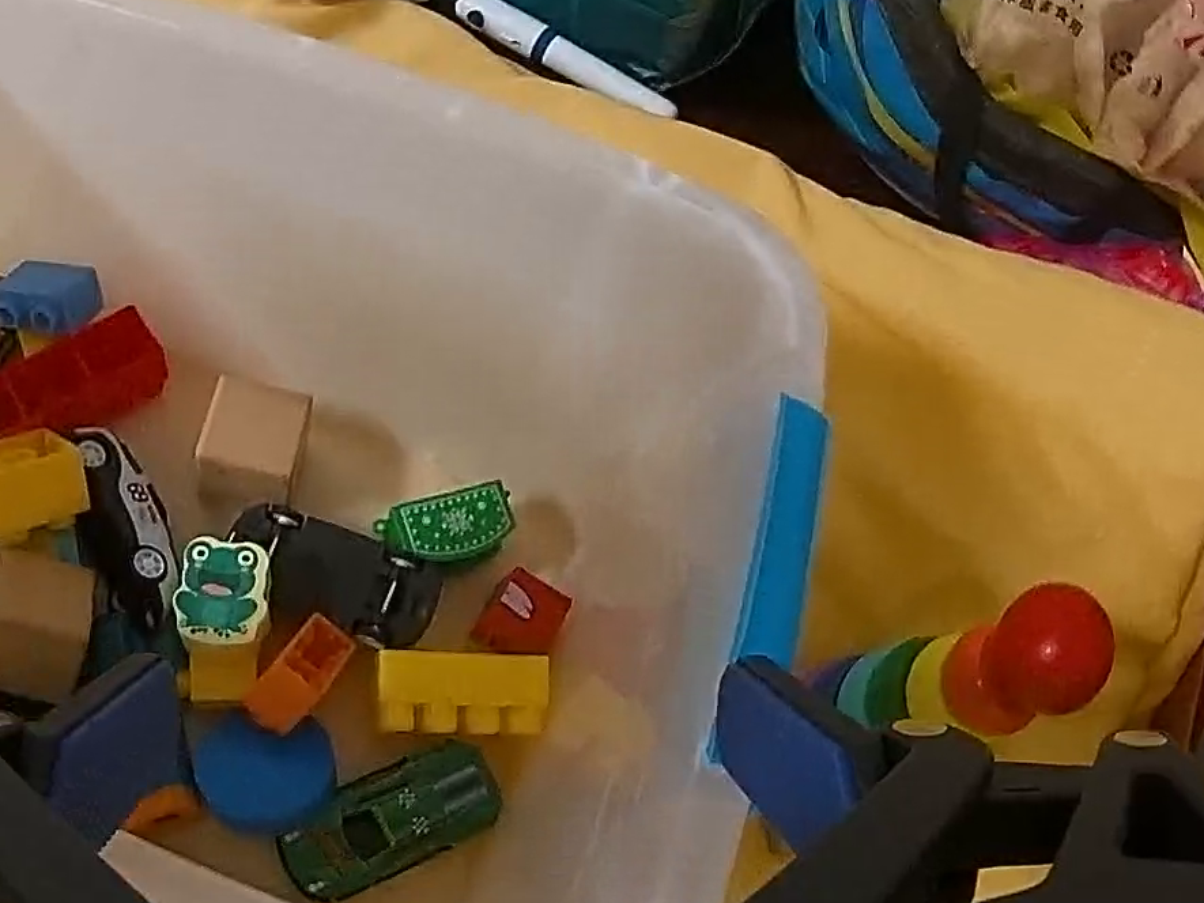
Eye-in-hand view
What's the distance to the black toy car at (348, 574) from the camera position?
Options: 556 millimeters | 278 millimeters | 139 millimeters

278 millimeters

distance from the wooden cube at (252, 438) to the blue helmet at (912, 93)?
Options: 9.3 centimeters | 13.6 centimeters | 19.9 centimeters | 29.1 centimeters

29.1 centimeters

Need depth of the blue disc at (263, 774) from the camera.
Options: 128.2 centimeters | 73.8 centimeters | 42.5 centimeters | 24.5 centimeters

24.5 centimeters

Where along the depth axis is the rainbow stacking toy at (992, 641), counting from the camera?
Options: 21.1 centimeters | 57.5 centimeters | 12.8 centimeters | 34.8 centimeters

21.1 centimeters

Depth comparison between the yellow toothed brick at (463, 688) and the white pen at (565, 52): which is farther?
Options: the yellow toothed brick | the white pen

the white pen

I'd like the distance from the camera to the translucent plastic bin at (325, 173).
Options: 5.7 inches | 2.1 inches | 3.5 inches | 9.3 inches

9.3 inches

